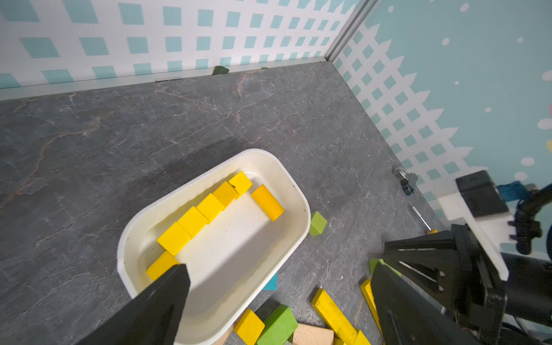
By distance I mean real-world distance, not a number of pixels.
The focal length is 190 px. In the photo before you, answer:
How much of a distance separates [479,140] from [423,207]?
0.213m

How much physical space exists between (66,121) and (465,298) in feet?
1.829

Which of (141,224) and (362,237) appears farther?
(362,237)

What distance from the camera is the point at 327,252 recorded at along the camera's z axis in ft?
1.253

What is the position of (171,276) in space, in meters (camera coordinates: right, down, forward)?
(-0.046, 0.044, 0.083)

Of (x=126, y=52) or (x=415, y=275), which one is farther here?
(x=126, y=52)

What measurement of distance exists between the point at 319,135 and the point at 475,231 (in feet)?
1.170

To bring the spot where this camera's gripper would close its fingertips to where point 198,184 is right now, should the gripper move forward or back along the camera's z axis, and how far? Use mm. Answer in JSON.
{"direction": "forward", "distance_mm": 179}

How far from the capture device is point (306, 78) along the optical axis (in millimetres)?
581

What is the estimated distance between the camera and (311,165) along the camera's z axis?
45.4cm

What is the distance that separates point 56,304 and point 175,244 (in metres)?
0.127

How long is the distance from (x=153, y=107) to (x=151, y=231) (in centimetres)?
20.5

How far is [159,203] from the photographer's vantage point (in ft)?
0.776

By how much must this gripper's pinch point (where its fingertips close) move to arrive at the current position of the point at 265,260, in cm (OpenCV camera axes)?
(-2.0, 9.0, 21.6)

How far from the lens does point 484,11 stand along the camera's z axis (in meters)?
0.424

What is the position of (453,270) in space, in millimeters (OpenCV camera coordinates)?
(190, 106, 209)

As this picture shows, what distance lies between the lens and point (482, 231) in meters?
0.188

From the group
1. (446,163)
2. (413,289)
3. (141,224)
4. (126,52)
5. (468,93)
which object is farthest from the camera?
(446,163)

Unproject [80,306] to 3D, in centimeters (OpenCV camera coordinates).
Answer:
(-22.8, 14.9, 22.1)

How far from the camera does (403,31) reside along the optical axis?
54.3cm

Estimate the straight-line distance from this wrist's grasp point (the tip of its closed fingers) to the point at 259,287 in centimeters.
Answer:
17.8

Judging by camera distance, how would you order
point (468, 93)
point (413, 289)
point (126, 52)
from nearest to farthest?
point (413, 289) → point (126, 52) → point (468, 93)

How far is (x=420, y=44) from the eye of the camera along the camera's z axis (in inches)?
20.67

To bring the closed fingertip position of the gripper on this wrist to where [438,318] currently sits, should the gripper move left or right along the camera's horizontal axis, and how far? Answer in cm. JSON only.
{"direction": "right", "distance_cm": 5.2}

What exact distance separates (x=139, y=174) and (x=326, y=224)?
13.75 inches

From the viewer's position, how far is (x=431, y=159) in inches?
23.56

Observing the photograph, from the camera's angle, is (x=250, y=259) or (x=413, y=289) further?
(x=250, y=259)
